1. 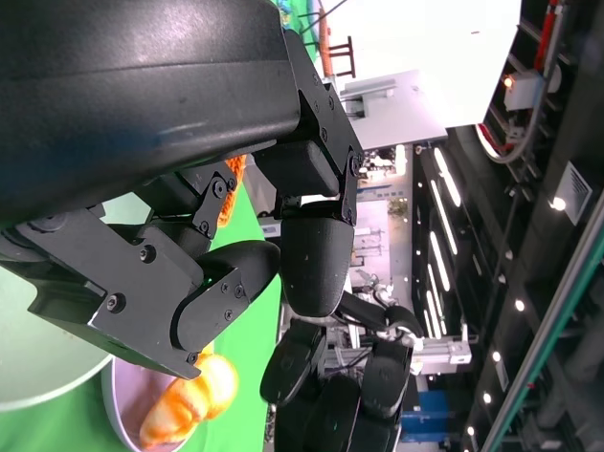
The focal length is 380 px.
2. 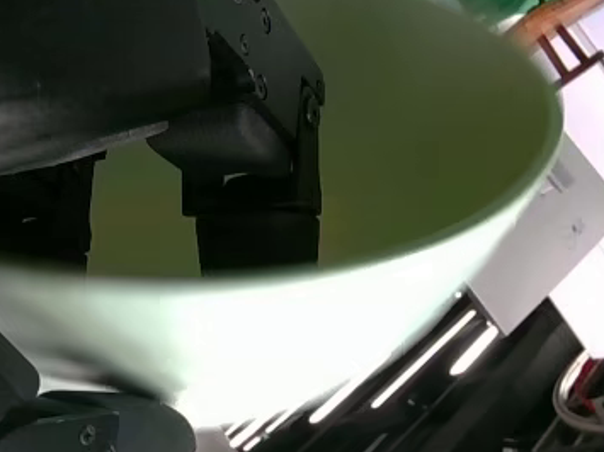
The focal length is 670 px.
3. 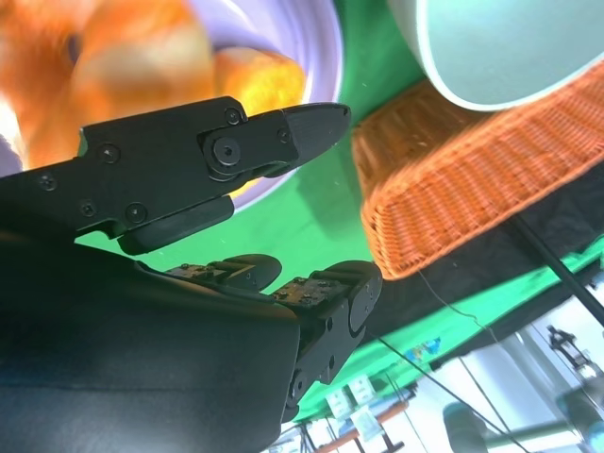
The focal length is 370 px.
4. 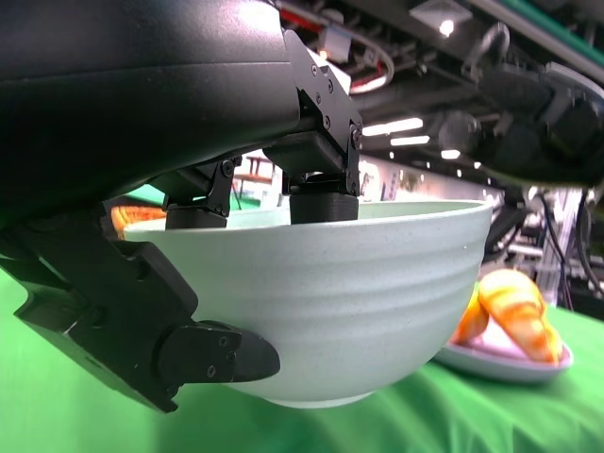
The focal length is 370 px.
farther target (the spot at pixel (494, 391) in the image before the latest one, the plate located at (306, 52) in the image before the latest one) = The spot at pixel (494, 391) in the image before the latest one
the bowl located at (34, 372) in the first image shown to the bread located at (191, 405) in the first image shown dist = 0.16 m
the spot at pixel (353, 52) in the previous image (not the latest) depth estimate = 0.25 m
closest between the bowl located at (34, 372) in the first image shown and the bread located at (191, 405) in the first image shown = The bowl
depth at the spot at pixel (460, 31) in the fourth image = 4.29 m
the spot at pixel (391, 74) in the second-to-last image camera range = 0.28 m
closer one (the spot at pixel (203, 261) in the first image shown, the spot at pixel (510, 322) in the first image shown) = The spot at pixel (203, 261) in the first image shown
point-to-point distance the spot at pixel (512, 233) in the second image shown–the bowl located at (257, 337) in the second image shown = 1.24 m
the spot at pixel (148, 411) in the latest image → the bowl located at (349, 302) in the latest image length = 0.17 m
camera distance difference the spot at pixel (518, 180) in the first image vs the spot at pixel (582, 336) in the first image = 0.82 m
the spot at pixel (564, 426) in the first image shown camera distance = 4.85 m
